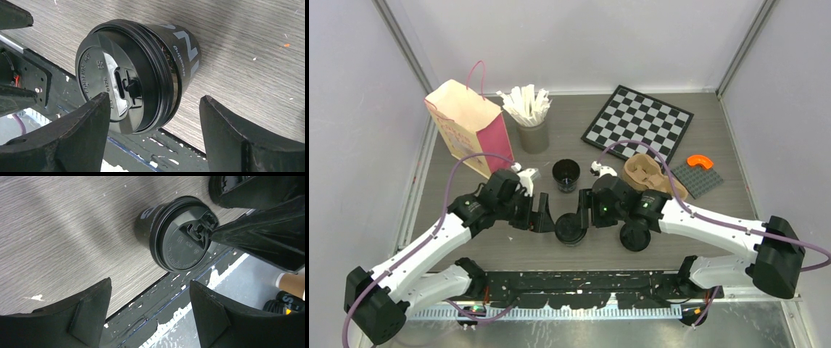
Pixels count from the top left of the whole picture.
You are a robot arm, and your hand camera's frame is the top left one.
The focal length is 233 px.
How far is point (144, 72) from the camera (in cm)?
14.7
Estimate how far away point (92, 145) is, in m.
0.11
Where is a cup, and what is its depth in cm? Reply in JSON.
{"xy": [134, 74], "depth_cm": 14.6}
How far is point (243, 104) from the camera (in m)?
0.24
